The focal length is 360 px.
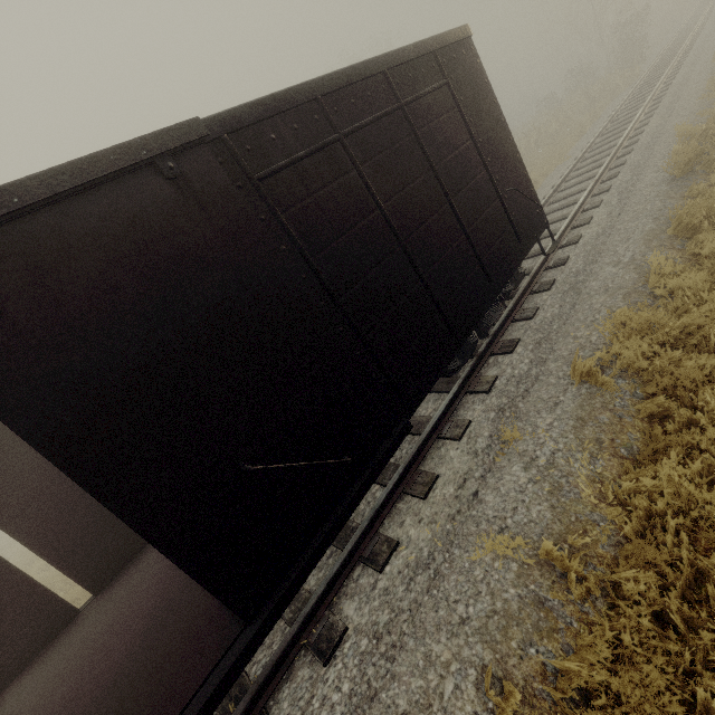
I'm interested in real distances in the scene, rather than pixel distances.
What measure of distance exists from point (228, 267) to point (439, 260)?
2949 millimetres

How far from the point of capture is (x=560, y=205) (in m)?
11.2

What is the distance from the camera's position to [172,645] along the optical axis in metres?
3.34

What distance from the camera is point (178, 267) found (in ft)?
9.54

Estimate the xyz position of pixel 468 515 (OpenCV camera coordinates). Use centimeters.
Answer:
(135, 192, 435)

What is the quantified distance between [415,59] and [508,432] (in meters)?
5.35

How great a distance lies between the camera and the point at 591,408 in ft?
15.3

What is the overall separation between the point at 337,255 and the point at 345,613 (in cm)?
403

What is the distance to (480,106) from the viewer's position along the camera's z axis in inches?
234

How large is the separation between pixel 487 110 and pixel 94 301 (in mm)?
6601

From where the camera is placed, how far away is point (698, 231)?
673 centimetres

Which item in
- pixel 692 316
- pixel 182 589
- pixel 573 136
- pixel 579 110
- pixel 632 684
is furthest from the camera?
pixel 579 110

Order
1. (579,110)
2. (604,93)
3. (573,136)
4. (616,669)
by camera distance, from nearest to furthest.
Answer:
(616,669), (573,136), (604,93), (579,110)

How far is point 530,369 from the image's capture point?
5797 millimetres

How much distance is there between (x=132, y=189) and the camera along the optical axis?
2.76 metres

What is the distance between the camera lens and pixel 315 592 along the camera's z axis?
423 centimetres

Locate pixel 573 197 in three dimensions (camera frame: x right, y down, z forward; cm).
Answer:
(682, -506, 1128)

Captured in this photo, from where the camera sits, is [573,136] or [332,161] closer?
[332,161]

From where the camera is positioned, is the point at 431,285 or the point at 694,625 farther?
the point at 431,285

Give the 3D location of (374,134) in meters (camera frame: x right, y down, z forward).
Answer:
(0.21, -2.75, 4.42)

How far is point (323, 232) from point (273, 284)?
0.89 meters

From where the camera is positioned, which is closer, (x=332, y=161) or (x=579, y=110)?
(x=332, y=161)
